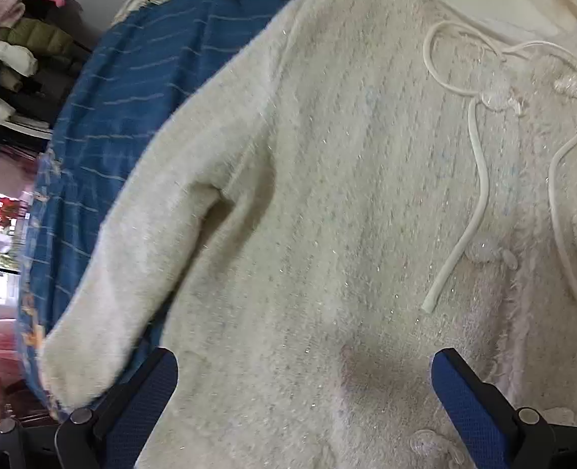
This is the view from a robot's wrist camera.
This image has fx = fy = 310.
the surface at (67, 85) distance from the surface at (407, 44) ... 1.85 meters
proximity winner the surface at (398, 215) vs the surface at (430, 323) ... The surface at (430, 323)
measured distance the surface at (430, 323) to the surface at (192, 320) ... 0.16 meters
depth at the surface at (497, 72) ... 0.15 meters
